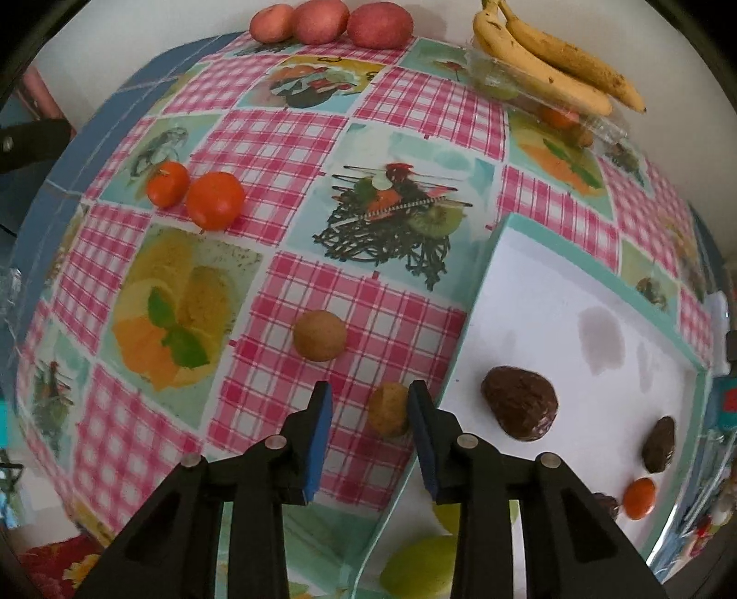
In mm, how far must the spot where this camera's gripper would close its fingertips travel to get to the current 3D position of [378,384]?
17

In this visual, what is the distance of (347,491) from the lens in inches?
5.19

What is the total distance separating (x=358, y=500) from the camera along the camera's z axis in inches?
5.15

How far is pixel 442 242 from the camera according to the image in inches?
6.45

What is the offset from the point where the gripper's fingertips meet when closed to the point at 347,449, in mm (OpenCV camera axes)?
(-12, 33, 8)

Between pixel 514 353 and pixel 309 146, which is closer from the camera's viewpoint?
pixel 514 353

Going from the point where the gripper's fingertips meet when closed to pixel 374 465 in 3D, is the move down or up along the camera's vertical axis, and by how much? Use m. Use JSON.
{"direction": "down", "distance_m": 0.042}

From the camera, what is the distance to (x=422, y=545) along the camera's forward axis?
0.360 ft

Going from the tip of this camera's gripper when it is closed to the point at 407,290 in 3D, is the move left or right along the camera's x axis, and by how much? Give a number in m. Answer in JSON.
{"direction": "right", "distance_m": 0.021}

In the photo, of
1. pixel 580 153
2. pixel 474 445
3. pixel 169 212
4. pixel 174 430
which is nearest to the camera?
pixel 474 445

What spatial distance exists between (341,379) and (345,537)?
0.313 feet

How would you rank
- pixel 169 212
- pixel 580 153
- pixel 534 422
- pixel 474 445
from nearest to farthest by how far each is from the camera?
pixel 474 445 → pixel 534 422 → pixel 169 212 → pixel 580 153

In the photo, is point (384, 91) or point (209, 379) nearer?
point (209, 379)

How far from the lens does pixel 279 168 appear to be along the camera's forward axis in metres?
0.174

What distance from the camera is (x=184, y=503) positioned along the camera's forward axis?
0.046 metres

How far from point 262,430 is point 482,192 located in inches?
8.08

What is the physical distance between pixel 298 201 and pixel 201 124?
160 mm

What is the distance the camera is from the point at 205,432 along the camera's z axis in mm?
136

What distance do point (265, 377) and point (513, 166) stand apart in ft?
0.743

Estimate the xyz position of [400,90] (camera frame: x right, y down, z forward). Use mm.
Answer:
(30, -205, 194)

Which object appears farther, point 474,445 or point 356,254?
point 356,254

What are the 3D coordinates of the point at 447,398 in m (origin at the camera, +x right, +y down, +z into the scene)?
(0.042, 0.043, 0.141)

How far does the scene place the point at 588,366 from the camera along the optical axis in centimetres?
14.5

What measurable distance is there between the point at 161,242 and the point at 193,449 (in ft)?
0.476

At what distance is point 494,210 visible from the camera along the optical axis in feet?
0.556

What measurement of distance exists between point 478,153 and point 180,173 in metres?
0.222

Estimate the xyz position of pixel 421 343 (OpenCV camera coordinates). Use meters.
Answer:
(0.029, 0.015, 0.150)
